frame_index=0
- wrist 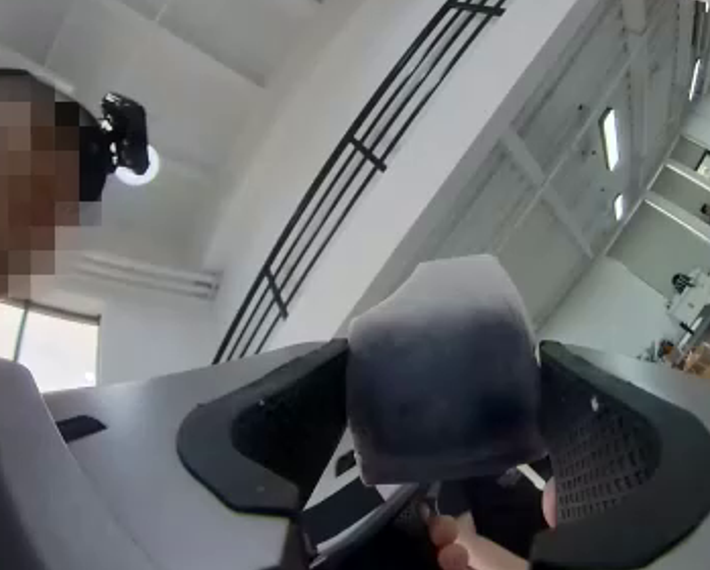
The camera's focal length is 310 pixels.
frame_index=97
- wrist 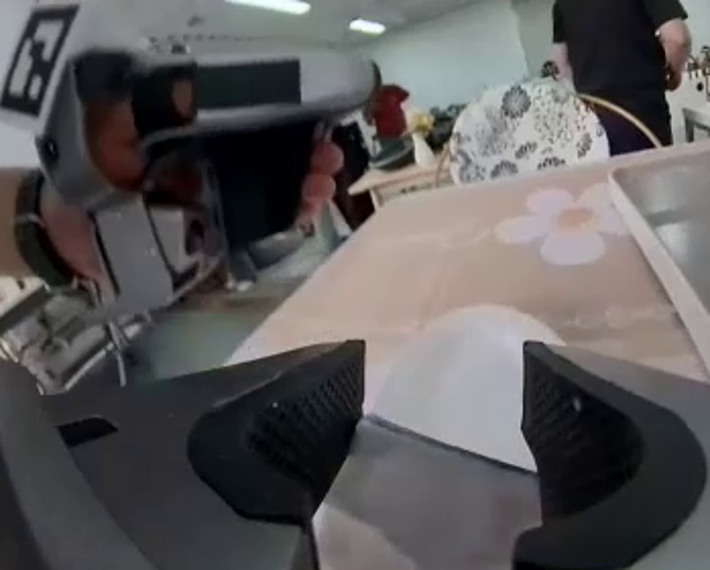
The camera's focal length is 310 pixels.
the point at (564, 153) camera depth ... 1.9ft
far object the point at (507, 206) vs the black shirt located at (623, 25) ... the black shirt located at (623, 25)
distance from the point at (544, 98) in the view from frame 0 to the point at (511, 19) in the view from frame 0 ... 2.4ft
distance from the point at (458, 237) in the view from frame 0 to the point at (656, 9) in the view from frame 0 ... 11.4ft
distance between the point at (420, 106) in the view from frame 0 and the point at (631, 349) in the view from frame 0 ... 19.7ft
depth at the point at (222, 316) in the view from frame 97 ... 8.4ft
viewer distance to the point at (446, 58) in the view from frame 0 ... 6.0ft
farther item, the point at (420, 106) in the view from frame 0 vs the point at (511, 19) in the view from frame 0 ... the point at (420, 106) in the view from frame 0
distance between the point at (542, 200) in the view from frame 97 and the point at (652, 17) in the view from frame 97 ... 3.0ft
